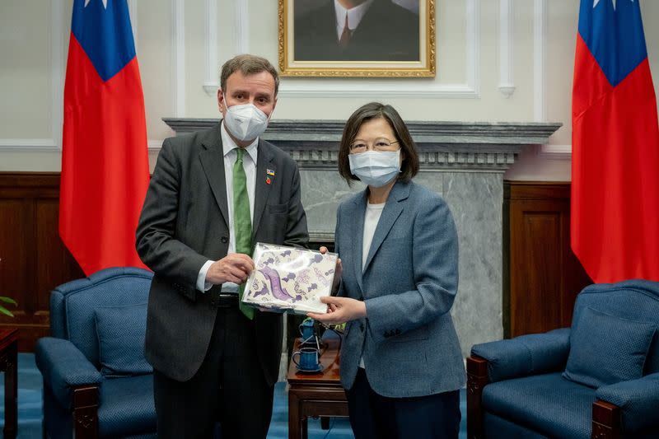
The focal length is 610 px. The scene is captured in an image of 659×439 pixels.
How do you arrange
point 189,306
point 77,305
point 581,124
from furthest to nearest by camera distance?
point 581,124
point 77,305
point 189,306

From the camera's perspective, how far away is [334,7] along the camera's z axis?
415 cm

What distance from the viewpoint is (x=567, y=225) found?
13.8ft

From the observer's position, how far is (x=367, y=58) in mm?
4172

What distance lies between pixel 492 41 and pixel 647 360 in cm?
236

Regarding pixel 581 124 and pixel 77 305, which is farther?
pixel 581 124

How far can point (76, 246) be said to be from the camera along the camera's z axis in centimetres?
389

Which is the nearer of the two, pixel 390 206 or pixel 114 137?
pixel 390 206

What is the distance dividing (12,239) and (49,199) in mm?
392

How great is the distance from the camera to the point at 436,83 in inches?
165

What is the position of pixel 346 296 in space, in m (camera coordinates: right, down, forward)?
(0.05, 0.22, 1.73)

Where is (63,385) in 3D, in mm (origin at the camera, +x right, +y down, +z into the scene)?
(-1047, 656, 2404)

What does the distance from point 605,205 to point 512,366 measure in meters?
1.45

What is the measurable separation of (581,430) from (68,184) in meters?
3.21

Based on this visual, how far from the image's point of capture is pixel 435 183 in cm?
410

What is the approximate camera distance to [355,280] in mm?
1669

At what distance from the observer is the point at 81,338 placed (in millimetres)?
2916

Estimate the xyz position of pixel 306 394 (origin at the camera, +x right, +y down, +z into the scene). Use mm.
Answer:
(-100, 748, 2602)

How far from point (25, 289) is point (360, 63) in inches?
113

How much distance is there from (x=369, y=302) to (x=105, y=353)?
5.85ft

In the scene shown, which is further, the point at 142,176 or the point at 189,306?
the point at 142,176

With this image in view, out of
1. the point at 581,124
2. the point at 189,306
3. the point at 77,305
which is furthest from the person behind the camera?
the point at 581,124

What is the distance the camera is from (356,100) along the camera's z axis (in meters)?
4.20
